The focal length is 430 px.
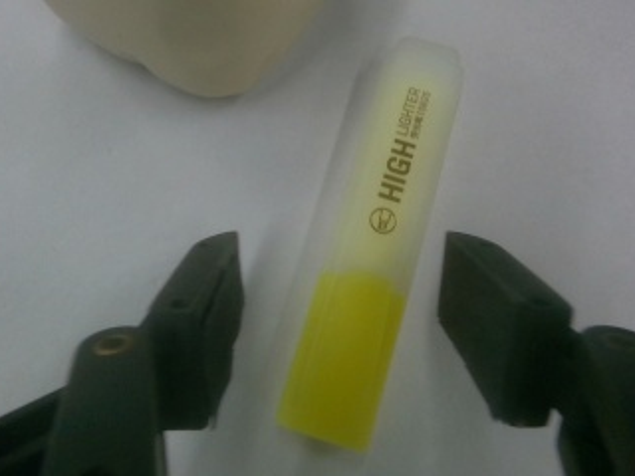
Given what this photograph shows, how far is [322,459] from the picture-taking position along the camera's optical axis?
0.11m

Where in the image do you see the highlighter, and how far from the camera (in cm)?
(376, 238), 11.7 cm

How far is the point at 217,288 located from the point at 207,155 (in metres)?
0.07

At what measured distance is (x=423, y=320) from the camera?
0.415 feet

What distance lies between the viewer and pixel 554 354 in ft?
0.24

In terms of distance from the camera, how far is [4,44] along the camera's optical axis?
13.8 centimetres

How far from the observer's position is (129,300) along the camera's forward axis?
4.70 inches

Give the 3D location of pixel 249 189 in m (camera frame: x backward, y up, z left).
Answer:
(-0.132, 0.015, 0.021)

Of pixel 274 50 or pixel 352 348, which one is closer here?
pixel 352 348

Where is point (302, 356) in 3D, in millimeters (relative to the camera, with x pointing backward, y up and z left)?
(-107, -29, 4)

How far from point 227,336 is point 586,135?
0.14 metres

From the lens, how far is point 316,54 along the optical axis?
0.15 metres

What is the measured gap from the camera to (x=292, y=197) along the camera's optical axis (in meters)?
0.13

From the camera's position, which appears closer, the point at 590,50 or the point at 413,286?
the point at 413,286

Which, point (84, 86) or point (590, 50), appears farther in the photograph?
point (590, 50)

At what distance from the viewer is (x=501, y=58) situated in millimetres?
156

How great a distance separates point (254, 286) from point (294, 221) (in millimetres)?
23

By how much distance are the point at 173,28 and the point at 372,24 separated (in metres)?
0.08
